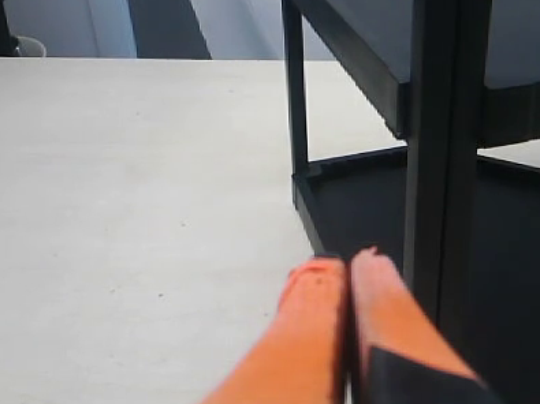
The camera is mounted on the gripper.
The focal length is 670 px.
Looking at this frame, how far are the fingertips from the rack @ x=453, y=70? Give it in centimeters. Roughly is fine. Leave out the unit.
12
